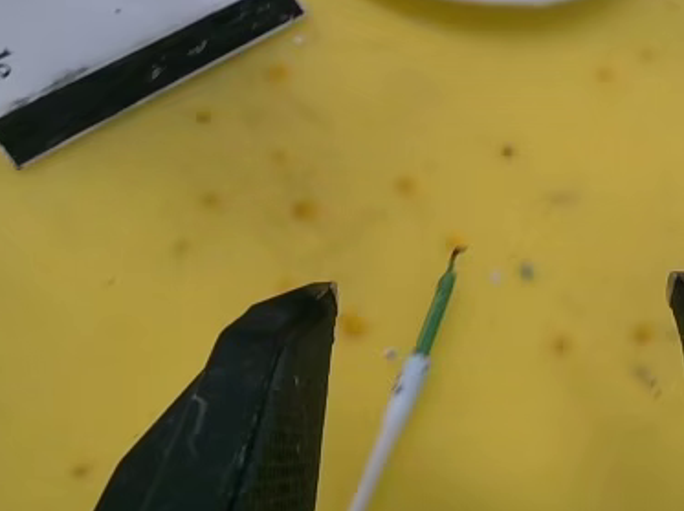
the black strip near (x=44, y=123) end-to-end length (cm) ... 8.1
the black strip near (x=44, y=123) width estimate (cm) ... 1.1
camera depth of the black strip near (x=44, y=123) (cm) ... 16.3
